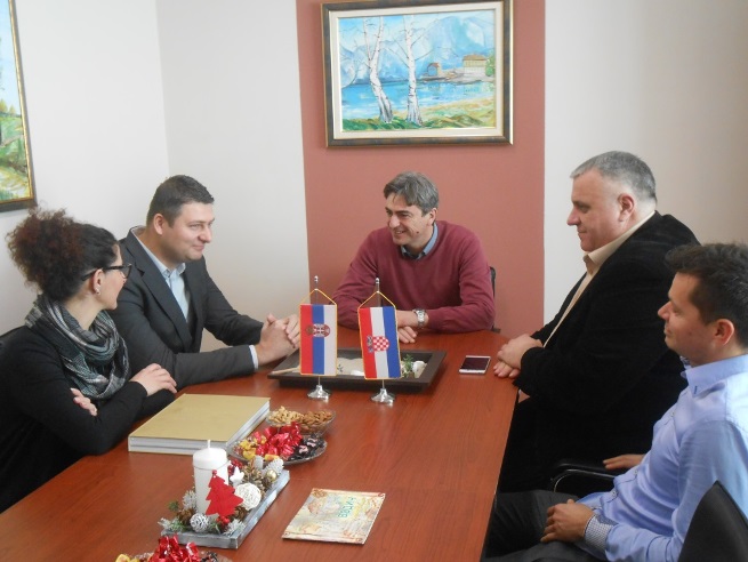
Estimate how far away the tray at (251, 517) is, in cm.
154.7
